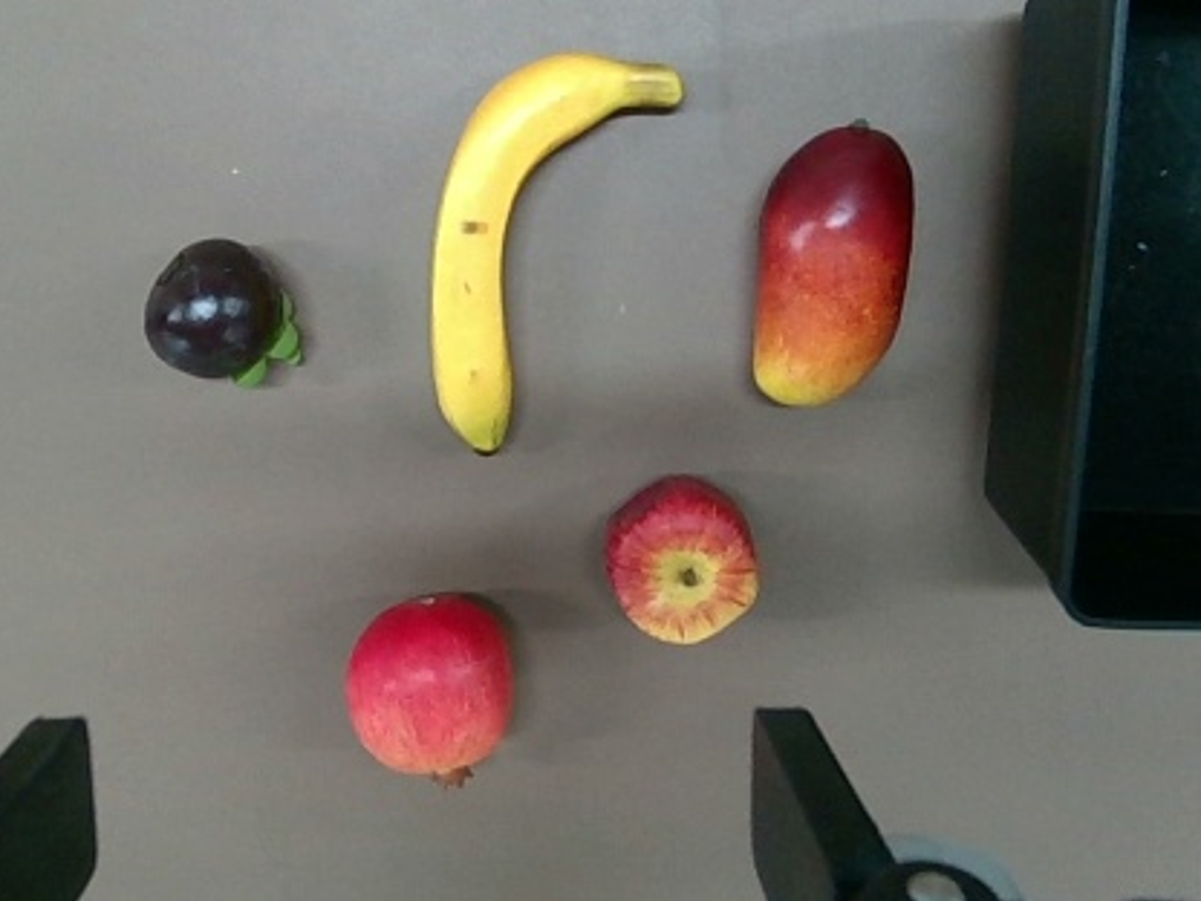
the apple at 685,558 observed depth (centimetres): 47.6
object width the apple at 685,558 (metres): 0.063
